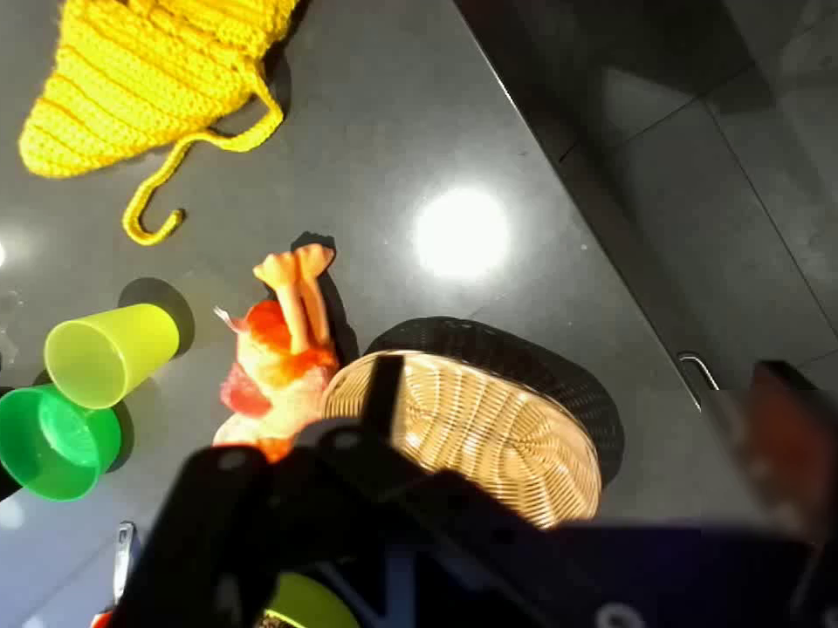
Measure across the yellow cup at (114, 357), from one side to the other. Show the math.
Physical size ≈ 7.3 cm
Edge pixels: (103, 312), (124, 398)
Size in the image = sqrt((124 - 103)^2 + (398 - 312)^2) = 89 px
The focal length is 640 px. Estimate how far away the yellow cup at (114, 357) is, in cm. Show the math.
Depth = focal length * physical size / size in the image = 640 * 7.3 / 89 = 52.5 cm
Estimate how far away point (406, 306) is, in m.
0.519
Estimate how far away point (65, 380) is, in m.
0.526
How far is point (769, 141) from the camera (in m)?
1.312
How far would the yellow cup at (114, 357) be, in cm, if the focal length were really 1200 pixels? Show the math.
Depth = focal length * physical size / size in the image = 1200 * 7.3 / 89 = 98.4 cm
